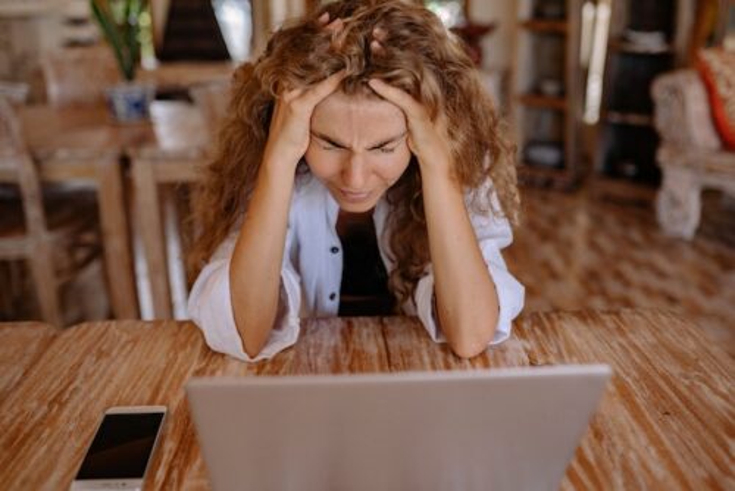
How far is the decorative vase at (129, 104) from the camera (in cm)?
266.2
